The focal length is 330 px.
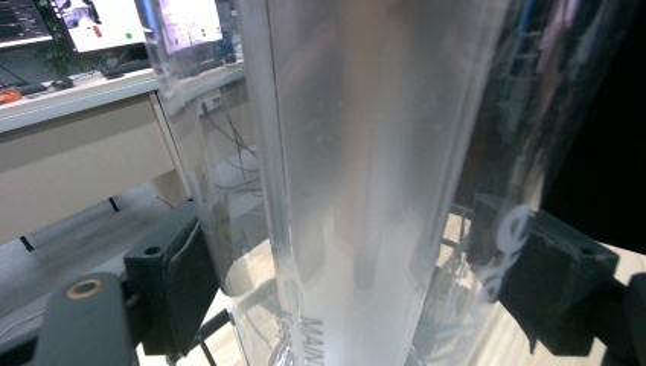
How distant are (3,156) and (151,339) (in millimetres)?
1508

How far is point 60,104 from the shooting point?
1.18 metres

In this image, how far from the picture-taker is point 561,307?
0.07 meters

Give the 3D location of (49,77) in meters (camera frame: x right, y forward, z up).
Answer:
(-1.299, 1.557, 0.504)

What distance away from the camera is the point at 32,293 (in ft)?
4.73

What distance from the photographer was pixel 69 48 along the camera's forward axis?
1.46 metres

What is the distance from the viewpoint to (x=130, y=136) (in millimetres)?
1393

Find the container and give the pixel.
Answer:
(366, 176)

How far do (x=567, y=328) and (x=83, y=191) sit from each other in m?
1.63

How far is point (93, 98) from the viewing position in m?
1.24

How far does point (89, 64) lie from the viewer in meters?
1.64

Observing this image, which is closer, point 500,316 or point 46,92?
point 500,316

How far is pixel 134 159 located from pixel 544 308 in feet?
5.32

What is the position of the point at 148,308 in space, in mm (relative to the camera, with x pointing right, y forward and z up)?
(-36, 67, -26)

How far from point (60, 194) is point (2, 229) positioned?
204 millimetres

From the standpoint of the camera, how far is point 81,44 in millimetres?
1479

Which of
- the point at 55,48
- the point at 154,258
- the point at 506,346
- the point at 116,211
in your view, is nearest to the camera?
the point at 154,258

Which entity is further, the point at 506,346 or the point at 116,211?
the point at 116,211
